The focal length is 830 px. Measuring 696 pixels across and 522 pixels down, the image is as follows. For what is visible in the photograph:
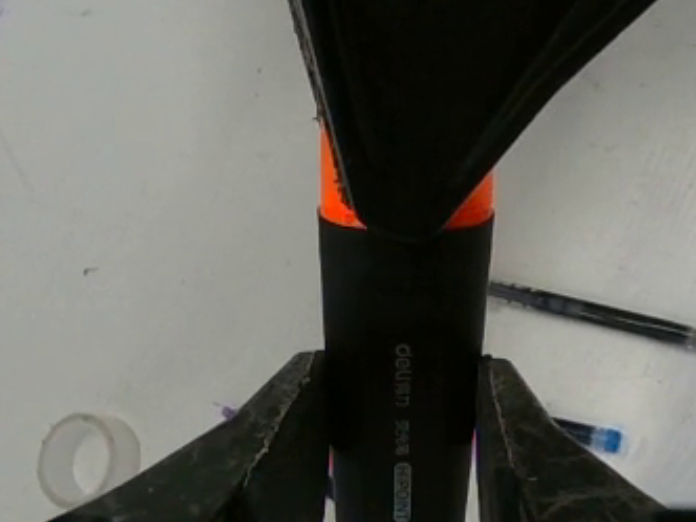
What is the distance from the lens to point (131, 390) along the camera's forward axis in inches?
17.99

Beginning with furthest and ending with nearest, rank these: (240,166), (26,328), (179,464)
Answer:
(26,328), (240,166), (179,464)

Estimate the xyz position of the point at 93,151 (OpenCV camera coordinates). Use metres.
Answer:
(-0.152, -0.065, 0.515)

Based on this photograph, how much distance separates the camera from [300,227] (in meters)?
0.437

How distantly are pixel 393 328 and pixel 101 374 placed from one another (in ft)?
1.212

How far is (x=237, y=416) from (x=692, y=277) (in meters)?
0.282

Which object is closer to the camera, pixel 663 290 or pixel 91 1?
pixel 663 290

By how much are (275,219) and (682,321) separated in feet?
0.704

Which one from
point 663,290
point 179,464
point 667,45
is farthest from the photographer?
point 667,45

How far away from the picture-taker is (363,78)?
0.101 metres

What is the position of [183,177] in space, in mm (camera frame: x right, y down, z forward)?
(-92, -47, 479)

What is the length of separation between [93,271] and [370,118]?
1.360 ft

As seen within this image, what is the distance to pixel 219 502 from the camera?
0.085m

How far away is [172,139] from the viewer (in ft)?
1.606

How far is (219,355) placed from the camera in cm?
43.9

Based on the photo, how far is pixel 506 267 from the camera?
0.382m

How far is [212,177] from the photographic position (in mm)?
470

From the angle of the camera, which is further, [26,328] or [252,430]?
[26,328]

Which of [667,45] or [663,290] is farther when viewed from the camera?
[667,45]

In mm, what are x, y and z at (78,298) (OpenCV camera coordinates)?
(-153, 22, 490)

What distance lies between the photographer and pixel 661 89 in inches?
14.59

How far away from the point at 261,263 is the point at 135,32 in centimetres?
18.5

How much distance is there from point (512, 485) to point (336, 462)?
60 mm
